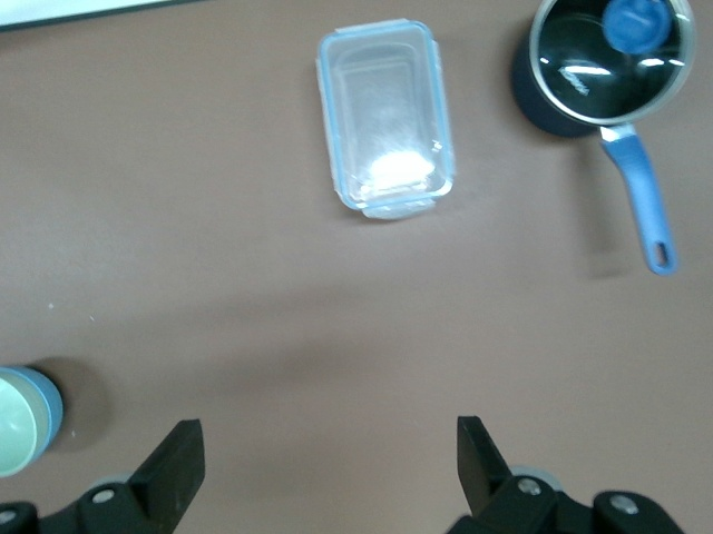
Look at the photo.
Seen from the camera, which is farther off, the blue handle seen at column 642, row 191 or the point at column 130, row 438?
point at column 130, row 438
If I drew a straight line from the point at column 130, row 438 to the point at column 5, row 146, how long would it be? Measure in millimeters. Number only.
445
distance camera the point at column 262, row 69
Measure in millimeters. Number only.
573
For this image, determine the depth of the point at column 408, row 61. Measure in millimeters. Number only.
525
